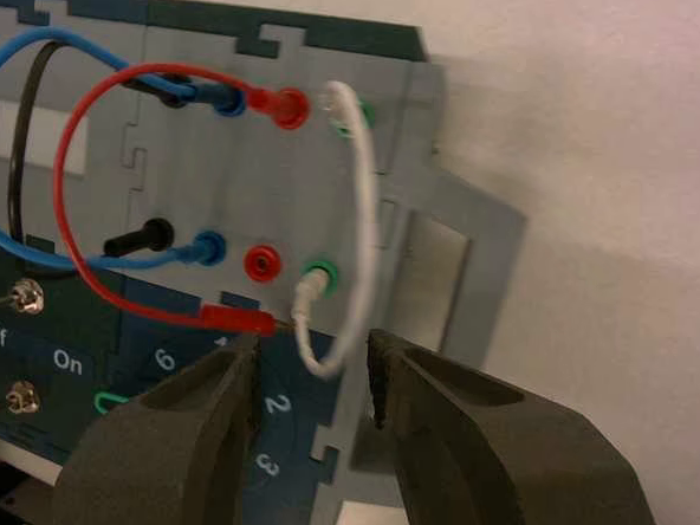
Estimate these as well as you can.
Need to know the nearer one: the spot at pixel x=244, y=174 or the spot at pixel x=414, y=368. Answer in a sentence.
The spot at pixel x=414, y=368 is the nearer one.

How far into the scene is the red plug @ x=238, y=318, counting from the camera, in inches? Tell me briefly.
Estimated at 6.6 inches.

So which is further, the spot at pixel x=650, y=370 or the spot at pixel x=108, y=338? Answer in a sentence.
That's the spot at pixel x=108, y=338.

